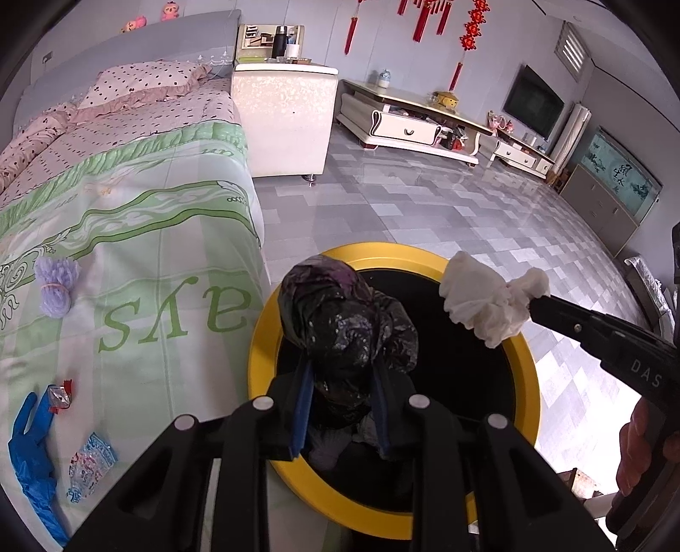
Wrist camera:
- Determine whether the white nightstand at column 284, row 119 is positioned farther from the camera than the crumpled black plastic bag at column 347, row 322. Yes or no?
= Yes.
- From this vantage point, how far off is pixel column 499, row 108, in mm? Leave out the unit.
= 2277
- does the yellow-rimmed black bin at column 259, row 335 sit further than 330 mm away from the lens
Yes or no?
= No.
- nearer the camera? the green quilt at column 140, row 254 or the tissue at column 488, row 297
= tissue
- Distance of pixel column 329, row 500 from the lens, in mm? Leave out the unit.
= 117
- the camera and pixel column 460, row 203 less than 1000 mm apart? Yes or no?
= No.
